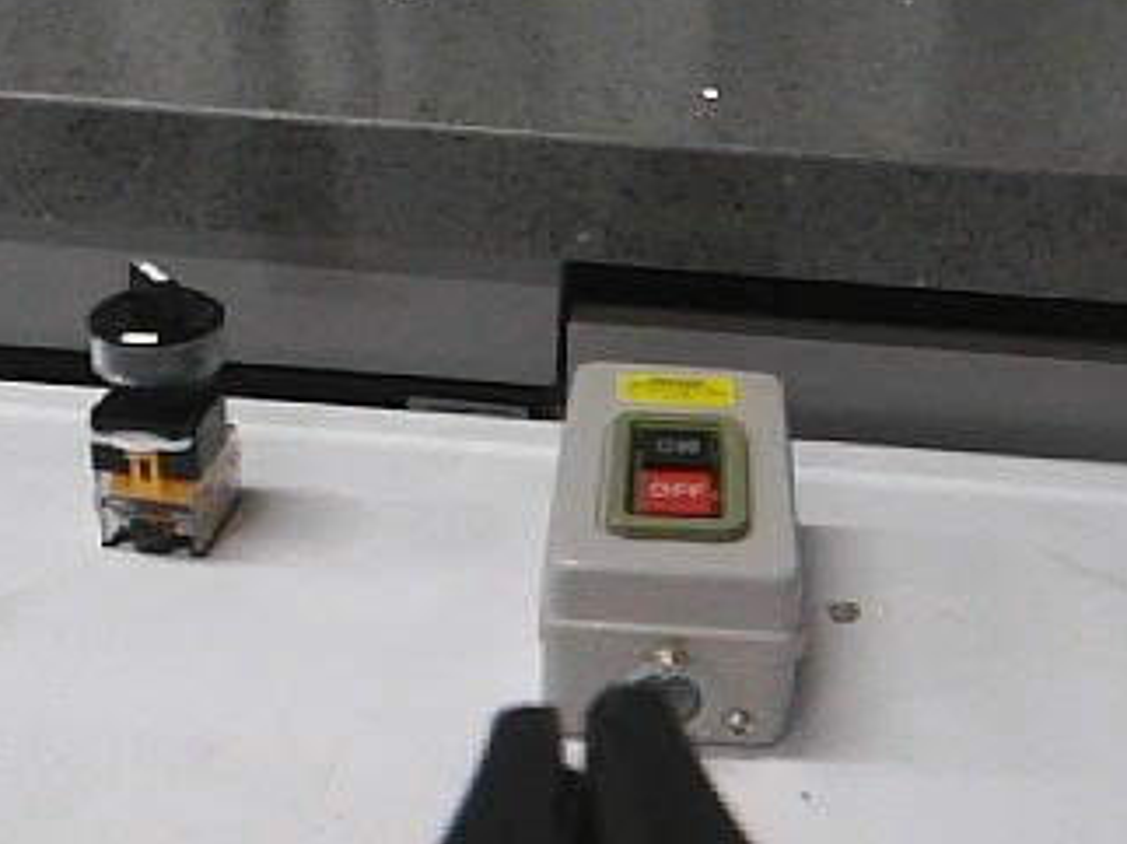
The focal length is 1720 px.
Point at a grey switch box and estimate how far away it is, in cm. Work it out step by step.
Pixel: (673, 558)
Opposite edges: (548, 542), (799, 563)
Apparent size = √((799 - 548)² + (563 - 542)²) = 252 px
Actual size ≈ 5.6 cm
Distance = focal length × actual size / apparent size = 1720 × 5.6 / 252 = 38.2 cm
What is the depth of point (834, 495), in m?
0.50
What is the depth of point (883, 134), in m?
0.50
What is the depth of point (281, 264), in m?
0.53
